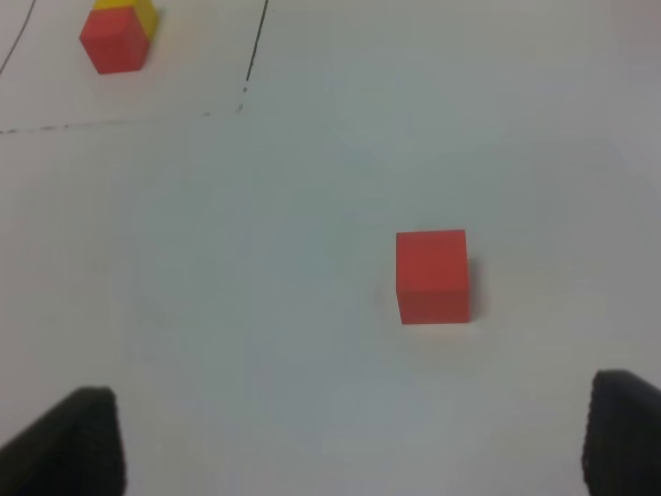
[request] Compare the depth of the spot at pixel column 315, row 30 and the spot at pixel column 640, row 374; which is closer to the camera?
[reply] Of the spot at pixel column 640, row 374 and the spot at pixel column 315, row 30, the one nearer the lens is the spot at pixel column 640, row 374.
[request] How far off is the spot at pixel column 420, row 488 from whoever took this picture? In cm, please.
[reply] The spot at pixel column 420, row 488 lies at roughly 33.9 cm from the camera.
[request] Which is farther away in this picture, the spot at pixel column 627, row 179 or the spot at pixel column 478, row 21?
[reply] For the spot at pixel column 627, row 179 versus the spot at pixel column 478, row 21, the deeper object is the spot at pixel column 478, row 21.
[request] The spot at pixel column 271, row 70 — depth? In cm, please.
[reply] The range from the camera to the spot at pixel column 271, row 70 is 56.0 cm.
